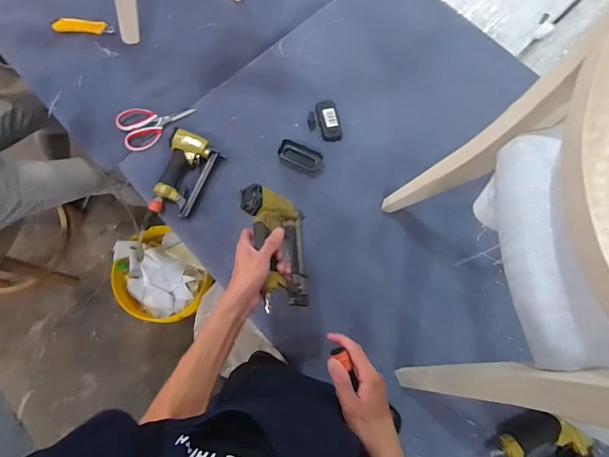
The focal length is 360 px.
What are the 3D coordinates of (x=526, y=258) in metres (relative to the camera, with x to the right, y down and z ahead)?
(0.259, 0.035, 0.443)

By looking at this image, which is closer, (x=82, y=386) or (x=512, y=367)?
(x=512, y=367)

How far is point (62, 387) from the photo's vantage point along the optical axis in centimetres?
149.4

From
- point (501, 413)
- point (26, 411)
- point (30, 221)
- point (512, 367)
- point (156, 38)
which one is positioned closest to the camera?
point (512, 367)

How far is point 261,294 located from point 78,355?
1.388m

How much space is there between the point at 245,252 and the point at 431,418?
0.552 meters

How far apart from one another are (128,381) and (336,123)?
1.418 metres

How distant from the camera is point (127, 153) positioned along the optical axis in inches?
35.29

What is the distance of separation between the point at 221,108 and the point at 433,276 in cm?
67.6

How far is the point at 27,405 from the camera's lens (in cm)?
146.1

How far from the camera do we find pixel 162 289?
1245 millimetres

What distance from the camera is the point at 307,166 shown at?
902mm

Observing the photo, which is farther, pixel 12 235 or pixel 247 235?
pixel 12 235

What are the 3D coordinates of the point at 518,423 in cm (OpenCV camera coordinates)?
(44.3, 40.6, 78.3)

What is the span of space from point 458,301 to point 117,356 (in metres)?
1.420

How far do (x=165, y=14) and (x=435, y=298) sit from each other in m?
1.027

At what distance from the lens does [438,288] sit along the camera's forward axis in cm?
85.7

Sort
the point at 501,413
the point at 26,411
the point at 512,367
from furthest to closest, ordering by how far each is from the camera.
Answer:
1. the point at 26,411
2. the point at 501,413
3. the point at 512,367

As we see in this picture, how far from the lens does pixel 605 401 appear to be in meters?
0.381

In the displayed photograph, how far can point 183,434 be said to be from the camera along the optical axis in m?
0.279

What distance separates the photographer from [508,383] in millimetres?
518

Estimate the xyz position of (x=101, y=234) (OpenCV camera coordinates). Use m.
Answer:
(-0.943, 0.027, 1.630)
